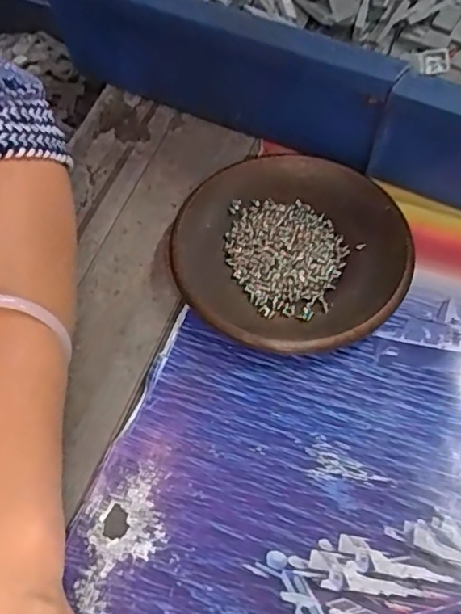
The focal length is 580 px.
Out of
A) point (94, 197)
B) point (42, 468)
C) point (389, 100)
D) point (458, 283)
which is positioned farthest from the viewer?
point (94, 197)

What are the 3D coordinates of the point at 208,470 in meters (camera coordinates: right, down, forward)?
(-0.010, 0.072, 0.248)

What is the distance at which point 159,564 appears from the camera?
226 millimetres

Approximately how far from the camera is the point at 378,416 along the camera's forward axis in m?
0.261

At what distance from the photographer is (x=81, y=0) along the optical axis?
30.5 cm

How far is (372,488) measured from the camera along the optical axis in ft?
0.799

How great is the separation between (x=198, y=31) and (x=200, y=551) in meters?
0.232

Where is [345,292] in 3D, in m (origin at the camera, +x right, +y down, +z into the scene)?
(0.055, -0.006, 0.286)

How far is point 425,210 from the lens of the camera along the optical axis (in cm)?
31.9

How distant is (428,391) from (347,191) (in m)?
0.109

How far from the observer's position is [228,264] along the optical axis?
0.966ft

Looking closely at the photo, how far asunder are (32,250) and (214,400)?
10.3 centimetres

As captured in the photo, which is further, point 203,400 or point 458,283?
point 458,283

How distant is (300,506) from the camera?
0.240 meters

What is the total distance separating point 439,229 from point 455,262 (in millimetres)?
21

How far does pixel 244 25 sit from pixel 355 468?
20.3 centimetres

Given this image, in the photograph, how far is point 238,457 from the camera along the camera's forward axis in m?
0.251

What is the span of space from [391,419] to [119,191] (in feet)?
0.626

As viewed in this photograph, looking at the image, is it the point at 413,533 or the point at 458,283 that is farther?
the point at 458,283

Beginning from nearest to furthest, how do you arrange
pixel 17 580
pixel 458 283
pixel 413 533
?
pixel 17 580 < pixel 413 533 < pixel 458 283

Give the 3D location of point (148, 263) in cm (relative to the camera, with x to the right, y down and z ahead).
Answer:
(-4.3, -2.2, 30.8)

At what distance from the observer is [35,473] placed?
0.208m

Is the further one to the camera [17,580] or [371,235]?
[371,235]
